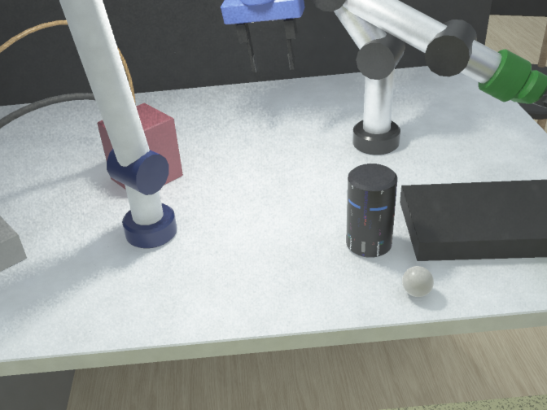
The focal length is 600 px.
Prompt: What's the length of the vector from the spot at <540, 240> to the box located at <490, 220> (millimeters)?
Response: 70

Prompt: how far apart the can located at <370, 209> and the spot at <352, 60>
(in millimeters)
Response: 654

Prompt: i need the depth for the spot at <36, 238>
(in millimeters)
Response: 935

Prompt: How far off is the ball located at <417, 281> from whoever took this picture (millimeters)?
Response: 770

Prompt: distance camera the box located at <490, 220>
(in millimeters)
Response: 864

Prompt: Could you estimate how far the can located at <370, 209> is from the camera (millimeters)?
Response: 808

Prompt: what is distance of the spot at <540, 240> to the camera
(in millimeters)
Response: 828

